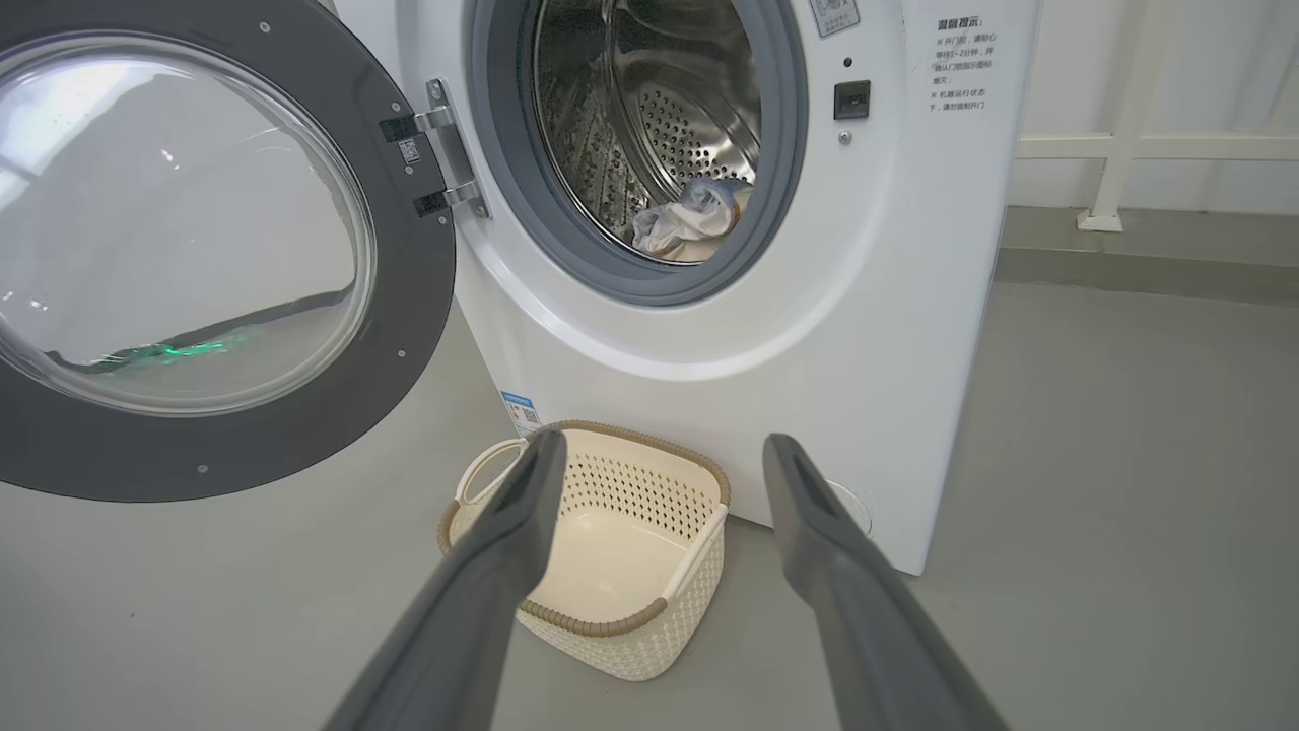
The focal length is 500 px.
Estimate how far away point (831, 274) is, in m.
0.372
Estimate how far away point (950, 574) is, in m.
0.492
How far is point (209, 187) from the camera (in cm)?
36.7
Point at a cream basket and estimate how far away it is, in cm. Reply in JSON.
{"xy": [665, 499], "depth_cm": 58.2}
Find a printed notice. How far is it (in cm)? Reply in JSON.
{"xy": [967, 42], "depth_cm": 24.9}
